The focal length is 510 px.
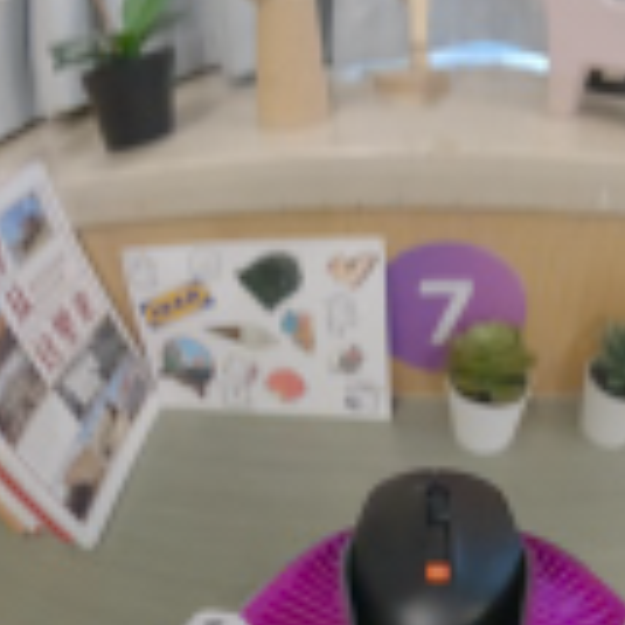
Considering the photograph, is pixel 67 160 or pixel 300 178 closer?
pixel 300 178

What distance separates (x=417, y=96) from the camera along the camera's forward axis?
1.357 feet

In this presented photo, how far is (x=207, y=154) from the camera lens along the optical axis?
0.35 metres

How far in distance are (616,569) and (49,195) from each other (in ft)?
1.64

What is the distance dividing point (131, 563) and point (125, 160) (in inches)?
12.03

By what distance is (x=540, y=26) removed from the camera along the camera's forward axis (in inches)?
24.56

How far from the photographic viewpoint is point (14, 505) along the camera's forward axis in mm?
335

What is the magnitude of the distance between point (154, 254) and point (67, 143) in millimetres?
255

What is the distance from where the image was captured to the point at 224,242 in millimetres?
373

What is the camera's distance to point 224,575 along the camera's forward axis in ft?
1.03

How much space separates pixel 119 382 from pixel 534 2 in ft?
2.39

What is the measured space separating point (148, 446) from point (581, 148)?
41.2 centimetres

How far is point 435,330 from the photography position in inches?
14.92

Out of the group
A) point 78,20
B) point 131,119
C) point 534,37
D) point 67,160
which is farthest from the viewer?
point 534,37

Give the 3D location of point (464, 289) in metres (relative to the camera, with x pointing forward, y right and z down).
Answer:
(0.354, 0.107, -0.017)

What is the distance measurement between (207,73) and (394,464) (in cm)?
68.2

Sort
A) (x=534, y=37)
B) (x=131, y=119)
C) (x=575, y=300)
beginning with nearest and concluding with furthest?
(x=575, y=300), (x=131, y=119), (x=534, y=37)

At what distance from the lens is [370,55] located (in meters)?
0.57

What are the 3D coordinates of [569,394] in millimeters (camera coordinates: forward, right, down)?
(394, 217, 70)

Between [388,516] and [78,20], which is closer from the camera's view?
[388,516]

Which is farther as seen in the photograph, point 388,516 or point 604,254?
point 604,254

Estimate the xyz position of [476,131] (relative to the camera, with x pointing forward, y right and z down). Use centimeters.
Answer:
(33.1, 10.9, -12.9)

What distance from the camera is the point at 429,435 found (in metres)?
0.39
